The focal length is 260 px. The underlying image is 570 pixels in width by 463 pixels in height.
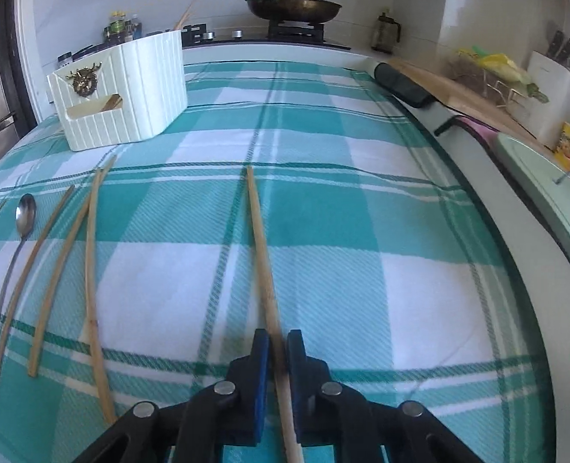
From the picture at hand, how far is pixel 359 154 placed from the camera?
0.255m

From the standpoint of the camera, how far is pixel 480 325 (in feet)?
0.421

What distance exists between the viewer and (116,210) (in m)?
0.182

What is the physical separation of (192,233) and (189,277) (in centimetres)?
3.6

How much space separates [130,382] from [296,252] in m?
0.122

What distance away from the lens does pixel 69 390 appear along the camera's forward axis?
0.086m

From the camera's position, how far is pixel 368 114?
1.143ft

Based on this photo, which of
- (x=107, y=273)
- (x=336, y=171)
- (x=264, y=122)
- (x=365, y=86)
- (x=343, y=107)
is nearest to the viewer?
(x=107, y=273)

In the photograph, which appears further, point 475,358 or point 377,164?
point 377,164

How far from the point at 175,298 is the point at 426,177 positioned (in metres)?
0.248

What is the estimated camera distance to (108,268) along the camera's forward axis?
14.4 cm

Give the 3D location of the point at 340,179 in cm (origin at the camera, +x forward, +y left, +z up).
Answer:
(22.1, -4.8, 4.6)

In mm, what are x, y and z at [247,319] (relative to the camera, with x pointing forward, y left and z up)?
(130, 19, -46)

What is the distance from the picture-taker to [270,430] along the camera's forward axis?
9.1 cm

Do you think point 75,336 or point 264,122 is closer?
point 75,336

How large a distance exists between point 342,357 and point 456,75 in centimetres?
80.9

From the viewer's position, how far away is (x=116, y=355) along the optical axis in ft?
0.350

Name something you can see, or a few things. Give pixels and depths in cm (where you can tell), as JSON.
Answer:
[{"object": "black roll", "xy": [402, 85], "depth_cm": 35.9}, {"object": "teal checked cloth", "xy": [366, 227], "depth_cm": 18.2}, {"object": "pan", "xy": [293, 7]}, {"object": "green lidded pot", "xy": [555, 210]}, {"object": "chopsticks", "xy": [68, 248], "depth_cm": 15.0}, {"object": "spoon", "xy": [22, 224]}]
